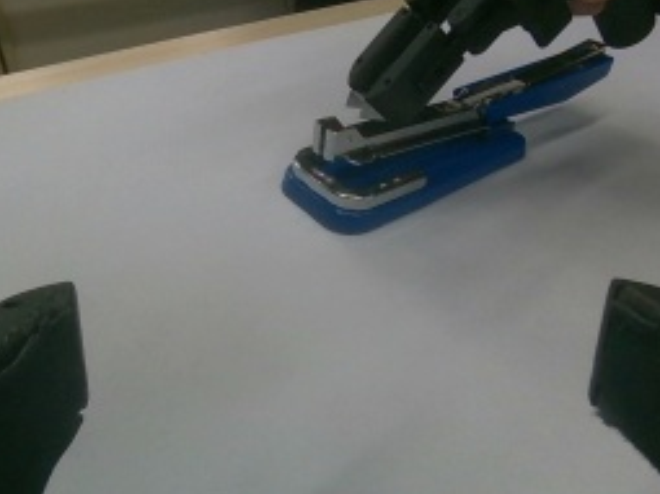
closer: the spot at pixel (340,109) or the stapler at (418,153) ... the stapler at (418,153)
distance to the spot at pixel (174,156) minus distance to the spot at pixel (581,342) ... 8.5cm
measured depth of the spot at pixel (601,60) ... 34.5cm
the spot at pixel (594,420) camera depth ... 18.5cm
the spot at pixel (456,130) to the stapler at (418,153) dist ... 2.8cm
the spot at pixel (552,301) observed depth ... 22.9cm
the spot at pixel (456,130) camera distance ... 28.9cm
the spot at pixel (594,420) / the spot at pixel (340,109) distance ... 23.4cm
